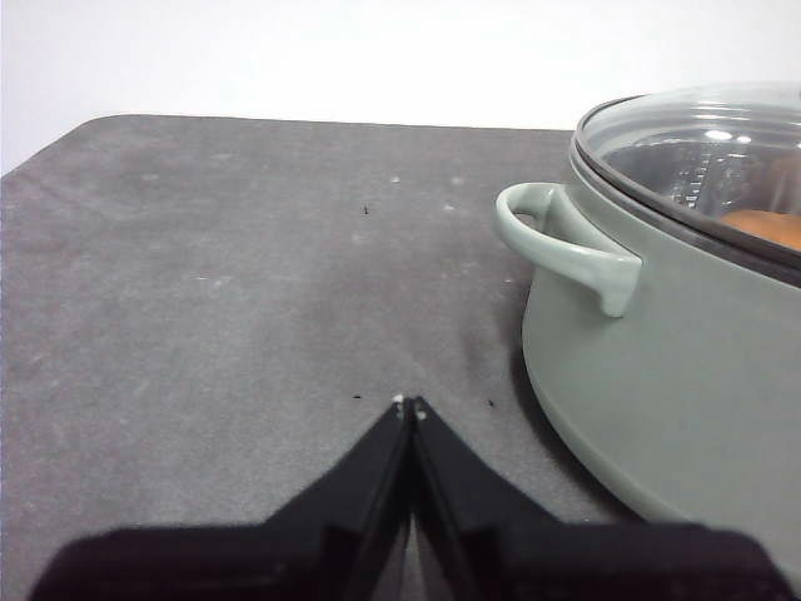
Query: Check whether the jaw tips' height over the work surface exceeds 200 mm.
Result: Nope.
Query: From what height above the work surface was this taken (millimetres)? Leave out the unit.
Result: 211
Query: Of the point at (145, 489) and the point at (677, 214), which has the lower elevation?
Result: point at (145, 489)
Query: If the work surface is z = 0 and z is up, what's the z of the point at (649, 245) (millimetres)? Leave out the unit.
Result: 124
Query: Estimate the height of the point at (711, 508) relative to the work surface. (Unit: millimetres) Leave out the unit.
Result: 42
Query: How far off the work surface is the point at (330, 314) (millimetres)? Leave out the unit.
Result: 0
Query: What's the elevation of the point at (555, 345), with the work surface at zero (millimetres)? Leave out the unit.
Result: 54
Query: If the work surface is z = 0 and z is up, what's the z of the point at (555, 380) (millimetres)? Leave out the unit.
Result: 39
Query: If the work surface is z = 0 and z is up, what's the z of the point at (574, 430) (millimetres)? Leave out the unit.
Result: 27
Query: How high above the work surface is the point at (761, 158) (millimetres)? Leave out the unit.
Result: 113
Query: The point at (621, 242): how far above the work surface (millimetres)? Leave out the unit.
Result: 120
